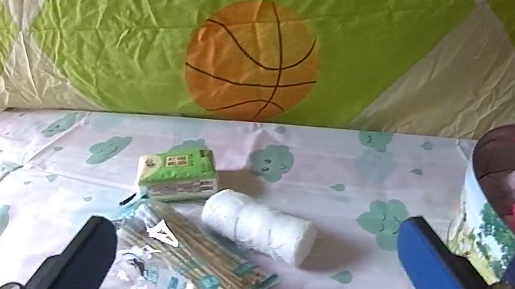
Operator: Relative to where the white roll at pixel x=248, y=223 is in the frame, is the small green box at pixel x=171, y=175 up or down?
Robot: Up
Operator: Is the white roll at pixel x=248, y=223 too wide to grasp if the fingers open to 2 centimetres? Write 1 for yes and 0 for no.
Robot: 1
